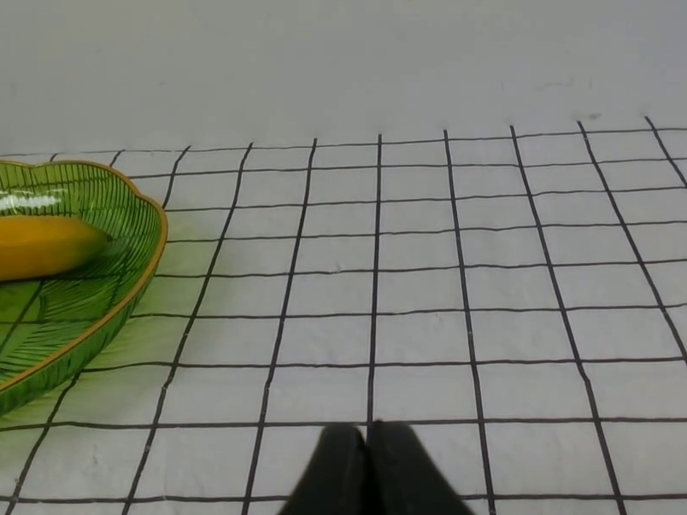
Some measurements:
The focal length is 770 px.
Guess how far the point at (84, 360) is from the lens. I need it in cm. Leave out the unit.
35.4
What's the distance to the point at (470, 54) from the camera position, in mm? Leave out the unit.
545
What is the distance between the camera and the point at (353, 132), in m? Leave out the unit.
0.581
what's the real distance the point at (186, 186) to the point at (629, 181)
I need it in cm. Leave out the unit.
29.1
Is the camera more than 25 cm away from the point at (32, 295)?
yes
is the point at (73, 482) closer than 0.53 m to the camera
yes
